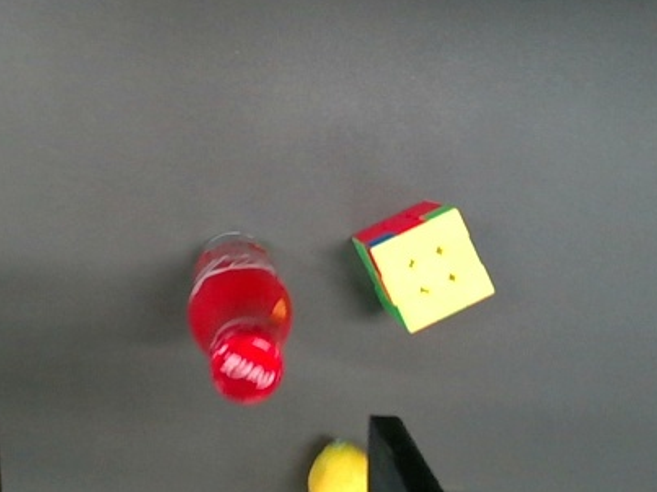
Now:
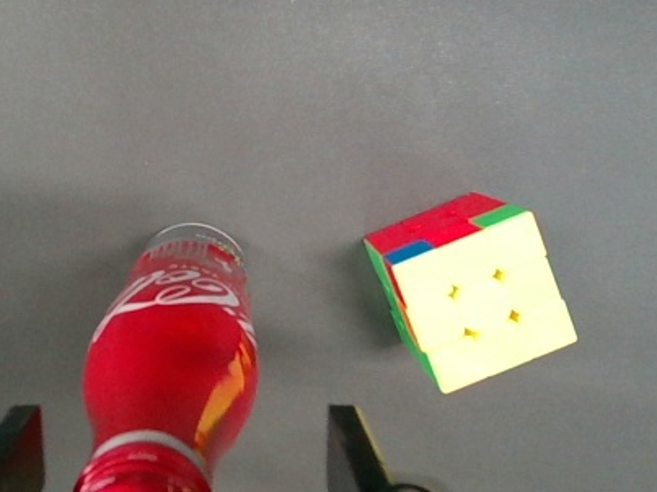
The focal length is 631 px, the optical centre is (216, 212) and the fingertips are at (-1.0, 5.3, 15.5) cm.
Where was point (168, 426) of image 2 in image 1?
[254, 315]
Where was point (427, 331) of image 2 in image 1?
[396, 291]
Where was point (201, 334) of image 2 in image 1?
[259, 284]
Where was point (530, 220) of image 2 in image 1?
[456, 214]
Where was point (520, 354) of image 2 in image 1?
[458, 303]
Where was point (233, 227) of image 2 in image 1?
[261, 234]
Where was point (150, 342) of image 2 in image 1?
[232, 287]
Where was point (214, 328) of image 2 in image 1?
[266, 280]
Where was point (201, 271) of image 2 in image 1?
[249, 256]
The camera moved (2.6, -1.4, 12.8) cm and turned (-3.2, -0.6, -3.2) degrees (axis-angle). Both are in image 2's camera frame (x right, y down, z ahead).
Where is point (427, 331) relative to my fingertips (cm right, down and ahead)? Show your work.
Same point in image 1: (396, 291)
Lens distortion: small
With the camera's turn undone = (396, 291) rotated by (3.2, 0.6, 3.2) degrees = (398, 266)
Shift in y = 266 - 331 = -65 px
Pixels from centre = 266 - 212 = 54 px
Depth = (focal length * move down - pixels from centre * move ahead) / shift = (631 * (-1.4) - 54 * 12.8) / (-65) = (-883.4 - 691.2) / (-65) = -1574.6 / (-65) = 24.2 cm
Right of the camera = (x - centre x) * depth / focal length = (427 - 216) * 24.2 / 631 = 8.1 cm
Down from the camera = (y - centre y) * depth / focal length = (331 - 212) * 24.2 / 631 = 4.6 cm
From the fingertips = (right, down, depth) - fingertips = (8.1, 4.6, 24.2) - (-1.0, 5.3, 15.5) = (9.1, -0.7, 8.7) cm
Between the fingers? no
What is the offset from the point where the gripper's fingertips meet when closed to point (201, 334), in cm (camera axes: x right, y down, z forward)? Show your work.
Same point in image 1: (259, 284)
Lens distortion: small
With the camera's turn undone = (259, 284) rotated by (3.2, 0.6, 3.2) degrees = (262, 251)
Shift in y = 251 - 334 = -83 px
Pixels from centre = 251 - 212 = 39 px
Depth = (focal length * move down - pixels from centre * move ahead) / shift = (631 * (-1.4) - 39 * 12.8) / (-83) = (-883.4 - 499.2) / (-83) = -1382.6 / (-83) = 16.7 cm
Right of the camera = (x - centre x) * depth / focal length = (201 - 216) * 16.7 / 631 = -0.4 cm
Down from the camera = (y - centre y) * depth / focal length = (334 - 212) * 16.7 / 631 = 3.2 cm
From the fingertips = (right, down, depth) - fingertips = (-0.4, 3.2, 16.7) - (-1.0, 5.3, 15.5) = (0.6, -2.1, 1.2) cm
Between the fingers? no
